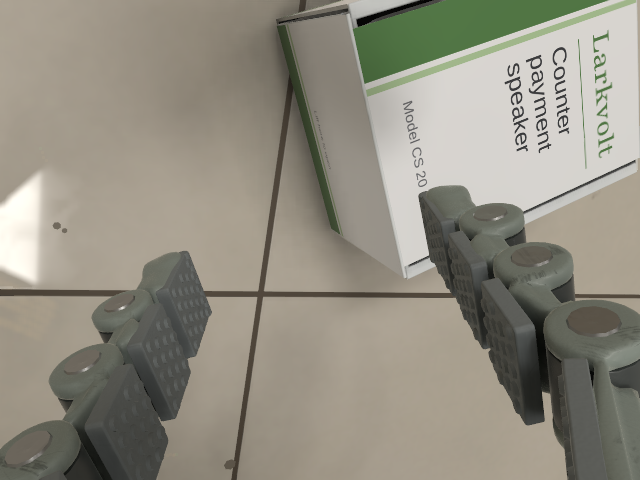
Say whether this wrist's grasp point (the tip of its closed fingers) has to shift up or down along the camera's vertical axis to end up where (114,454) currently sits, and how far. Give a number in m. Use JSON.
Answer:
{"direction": "down", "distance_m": 0.028}

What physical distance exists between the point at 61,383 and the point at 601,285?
446 millimetres

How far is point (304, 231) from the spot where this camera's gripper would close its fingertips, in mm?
183

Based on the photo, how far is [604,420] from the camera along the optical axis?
0.233 feet

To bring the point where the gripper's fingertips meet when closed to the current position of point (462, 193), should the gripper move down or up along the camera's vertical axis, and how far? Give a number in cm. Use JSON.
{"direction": "up", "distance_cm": 2.3}

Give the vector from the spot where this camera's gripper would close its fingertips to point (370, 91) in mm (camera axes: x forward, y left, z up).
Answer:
(76, -23, 72)

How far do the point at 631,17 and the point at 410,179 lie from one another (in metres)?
0.142

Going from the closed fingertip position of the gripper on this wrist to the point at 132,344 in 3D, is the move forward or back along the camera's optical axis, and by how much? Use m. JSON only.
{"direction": "back", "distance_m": 0.030}

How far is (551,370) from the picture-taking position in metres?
0.090

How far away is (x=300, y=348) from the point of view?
1.162 feet

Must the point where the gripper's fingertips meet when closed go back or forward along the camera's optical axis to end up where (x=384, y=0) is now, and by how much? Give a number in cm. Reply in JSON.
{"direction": "forward", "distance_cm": 7.0}

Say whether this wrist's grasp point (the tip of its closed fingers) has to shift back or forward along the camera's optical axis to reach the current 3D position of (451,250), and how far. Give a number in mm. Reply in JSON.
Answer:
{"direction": "back", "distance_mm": 23}

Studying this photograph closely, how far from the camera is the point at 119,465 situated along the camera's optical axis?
101mm

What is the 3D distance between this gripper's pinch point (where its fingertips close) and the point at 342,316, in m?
0.215

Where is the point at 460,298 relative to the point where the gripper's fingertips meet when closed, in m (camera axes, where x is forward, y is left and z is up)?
(-0.019, -0.035, -0.003)

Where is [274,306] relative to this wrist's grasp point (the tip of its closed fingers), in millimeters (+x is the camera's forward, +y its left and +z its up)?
(189, 26, -30)

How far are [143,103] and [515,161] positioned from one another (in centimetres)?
18.6

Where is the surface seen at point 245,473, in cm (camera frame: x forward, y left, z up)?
(36.5, 4.9, -15.5)

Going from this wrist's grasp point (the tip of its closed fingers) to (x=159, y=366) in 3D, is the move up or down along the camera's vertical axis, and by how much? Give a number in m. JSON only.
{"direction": "down", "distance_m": 0.018}

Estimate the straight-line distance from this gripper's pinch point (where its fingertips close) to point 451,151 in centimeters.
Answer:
12.8
